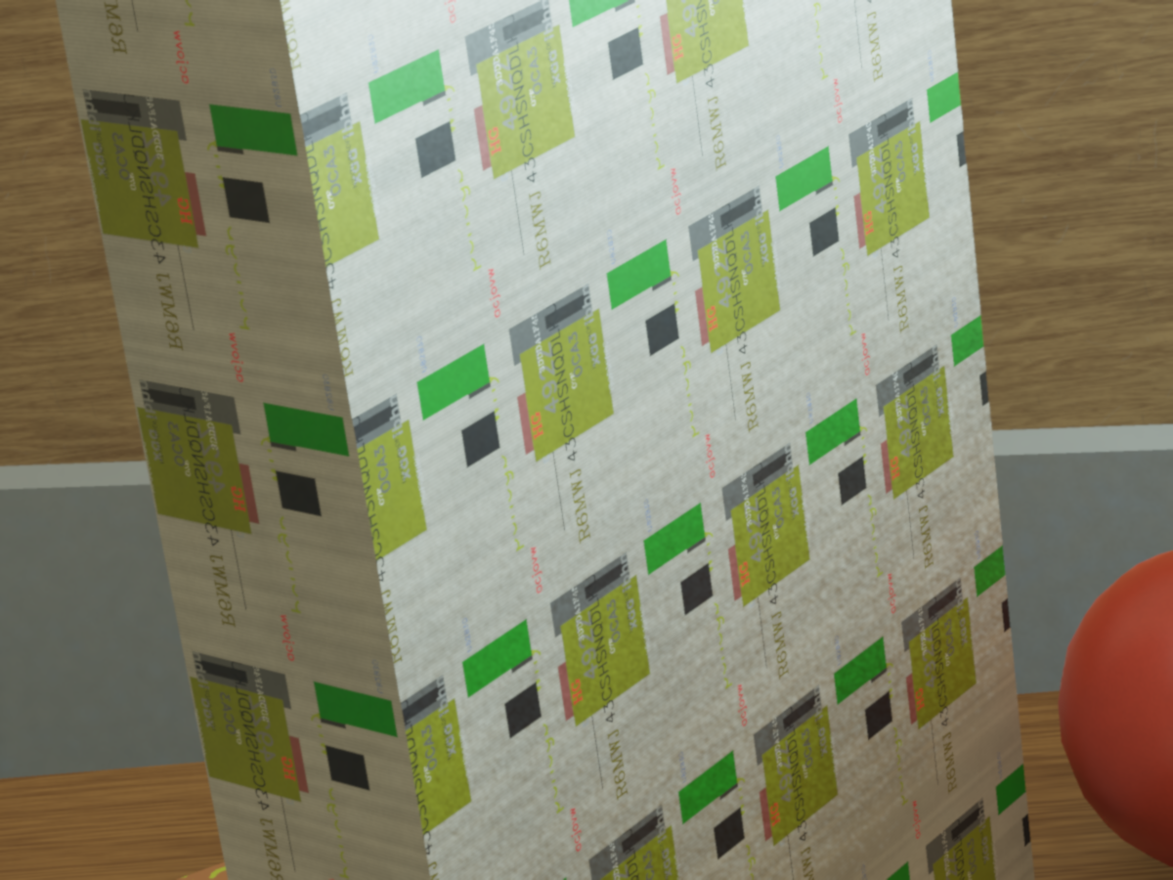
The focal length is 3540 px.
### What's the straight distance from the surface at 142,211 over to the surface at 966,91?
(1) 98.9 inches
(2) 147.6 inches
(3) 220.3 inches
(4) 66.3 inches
1

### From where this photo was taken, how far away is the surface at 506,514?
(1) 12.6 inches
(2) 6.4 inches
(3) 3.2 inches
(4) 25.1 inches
4

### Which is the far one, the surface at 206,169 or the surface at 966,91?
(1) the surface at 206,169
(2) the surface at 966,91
2

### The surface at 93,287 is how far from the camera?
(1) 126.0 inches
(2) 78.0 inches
1

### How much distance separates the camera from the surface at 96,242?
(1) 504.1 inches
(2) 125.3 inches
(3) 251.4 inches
2

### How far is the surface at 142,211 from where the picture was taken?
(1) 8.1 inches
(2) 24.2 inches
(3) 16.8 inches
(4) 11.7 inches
2

